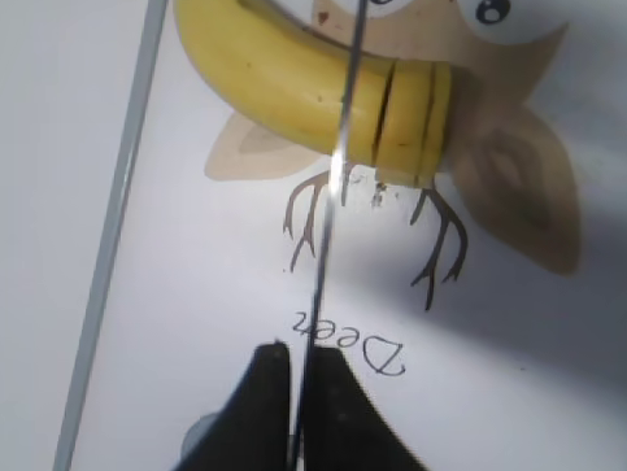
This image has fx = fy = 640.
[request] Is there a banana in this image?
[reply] Yes.
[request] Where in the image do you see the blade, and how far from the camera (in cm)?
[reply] (x=342, y=131), 19.9 centimeters
